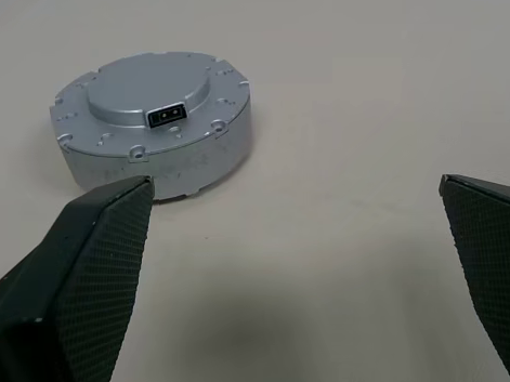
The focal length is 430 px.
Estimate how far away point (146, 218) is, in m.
0.096
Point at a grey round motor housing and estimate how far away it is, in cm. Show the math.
Pixel: (166, 117)
Edge pixels: (55, 131), (250, 121)
Span in the image = √((250 − 55)² + (131 − 121)²) = 195 px
Real span ≈ 8.3 cm
Depth = focal length × real span / span in the image = 430 × 8.3 / 195 = 18.3 cm
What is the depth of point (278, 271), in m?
0.151
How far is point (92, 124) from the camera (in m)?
0.182
